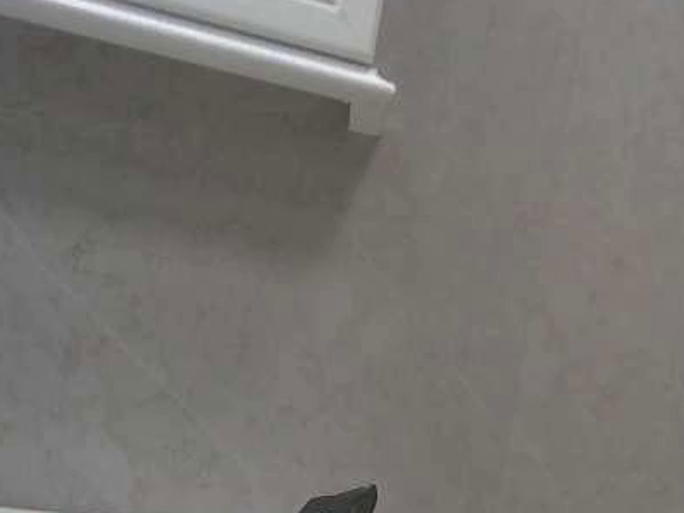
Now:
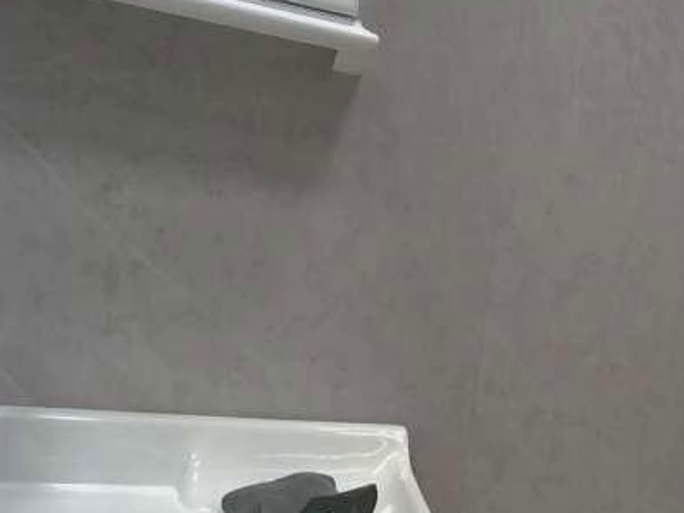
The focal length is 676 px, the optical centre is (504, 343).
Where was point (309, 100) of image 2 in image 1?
[319, 162]
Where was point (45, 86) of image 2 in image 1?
[20, 135]
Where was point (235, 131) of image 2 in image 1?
[231, 193]
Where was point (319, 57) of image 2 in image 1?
[334, 114]
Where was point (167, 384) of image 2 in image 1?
[126, 484]
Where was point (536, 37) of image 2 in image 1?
[584, 102]
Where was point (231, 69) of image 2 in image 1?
[233, 124]
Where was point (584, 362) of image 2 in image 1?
[628, 479]
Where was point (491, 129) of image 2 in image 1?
[528, 203]
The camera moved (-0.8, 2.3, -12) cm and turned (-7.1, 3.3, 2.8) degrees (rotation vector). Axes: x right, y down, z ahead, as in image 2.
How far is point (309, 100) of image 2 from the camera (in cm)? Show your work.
Match in image 1: (319, 162)
Lens distortion: small
With the camera's turn undone = (319, 162) rotated by (7.1, -3.3, -2.8) degrees = (256, 75)
Disparity in x = 256 − 309 = -53 px
Pixels from centre = 256 − 504 = -248 px
Depth = (focal length × move right − pixels from centre × move ahead) ÷ disparity = (676 × (-0.8) − (-248) × (-12)) ÷ (-53) = (-540.8 − 2976) ÷ (-53) = -3516.8 ÷ (-53) = 66.4 cm
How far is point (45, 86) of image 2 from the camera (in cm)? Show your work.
Match in image 1: (20, 135)
Lens distortion: small
With the camera's turn undone = (20, 135) rotated by (7.1, -3.3, -2.8) degrees = (-79, 55)
Disparity in x = -79 − 45 = -124 px
Pixels from centre = -79 − 504 = -583 px
Depth = (focal length × move right − pixels from centre × move ahead) ÷ disparity = (676 × (-0.8) − (-583) × (-12)) ÷ (-124) = (-540.8 − 6996) ÷ (-124) = -7536.8 ÷ (-124) = 60.8 cm
